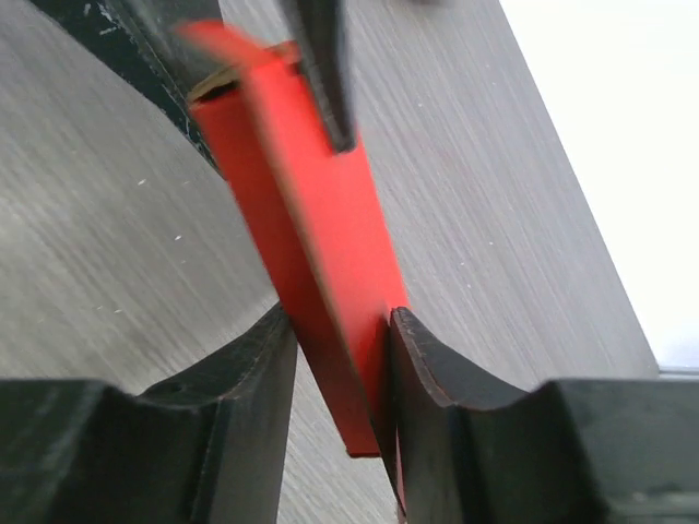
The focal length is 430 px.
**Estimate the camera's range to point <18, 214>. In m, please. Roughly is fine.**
0.19 meters

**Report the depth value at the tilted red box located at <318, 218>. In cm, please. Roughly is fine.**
11 centimeters

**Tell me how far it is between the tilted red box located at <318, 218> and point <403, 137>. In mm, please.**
285 millimeters

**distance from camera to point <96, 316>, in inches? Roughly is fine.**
8 inches

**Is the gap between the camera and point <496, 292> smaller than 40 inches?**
yes

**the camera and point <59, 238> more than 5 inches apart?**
yes

